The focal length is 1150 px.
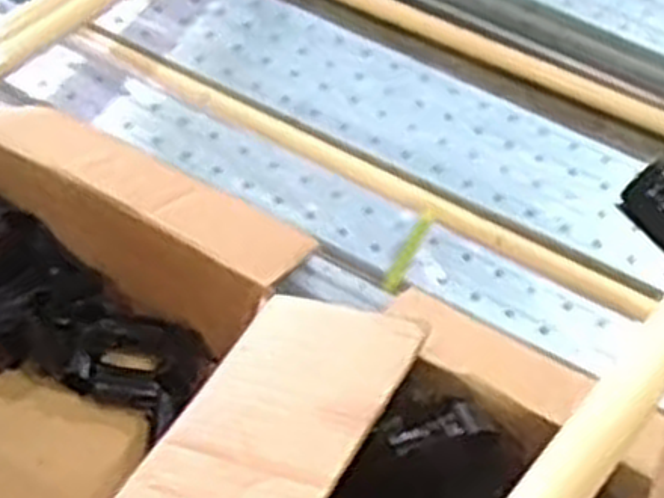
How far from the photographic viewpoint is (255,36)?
1.29 meters

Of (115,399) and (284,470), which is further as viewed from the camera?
(115,399)

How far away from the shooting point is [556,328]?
111.8cm

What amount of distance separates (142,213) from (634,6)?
0.77 m

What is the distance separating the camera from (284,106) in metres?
1.24

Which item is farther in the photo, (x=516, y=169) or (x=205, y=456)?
(x=516, y=169)

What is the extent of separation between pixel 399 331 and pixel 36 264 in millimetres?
330

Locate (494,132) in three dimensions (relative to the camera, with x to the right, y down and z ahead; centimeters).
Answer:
(16.9, -12.2, 125.8)

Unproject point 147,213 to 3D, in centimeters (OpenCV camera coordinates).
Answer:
(-15.3, -2.9, 94.3)

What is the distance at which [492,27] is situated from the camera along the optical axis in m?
1.45

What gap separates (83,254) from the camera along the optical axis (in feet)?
3.22

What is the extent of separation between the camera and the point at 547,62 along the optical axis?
57.10 inches

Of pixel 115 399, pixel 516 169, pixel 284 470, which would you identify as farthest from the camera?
pixel 516 169

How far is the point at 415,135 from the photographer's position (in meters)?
1.25

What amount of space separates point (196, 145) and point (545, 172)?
1.185ft

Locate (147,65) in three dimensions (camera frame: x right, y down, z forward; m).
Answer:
(-0.200, -0.196, 1.239)

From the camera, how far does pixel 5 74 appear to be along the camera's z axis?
1.17 meters

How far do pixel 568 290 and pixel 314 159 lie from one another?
0.28 m

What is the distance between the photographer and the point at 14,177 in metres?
0.97

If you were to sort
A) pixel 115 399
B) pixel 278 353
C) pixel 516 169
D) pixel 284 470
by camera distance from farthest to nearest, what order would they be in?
pixel 516 169
pixel 115 399
pixel 278 353
pixel 284 470

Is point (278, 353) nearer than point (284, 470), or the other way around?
point (284, 470)

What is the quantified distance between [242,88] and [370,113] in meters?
0.14

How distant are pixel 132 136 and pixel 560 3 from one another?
1.862 ft
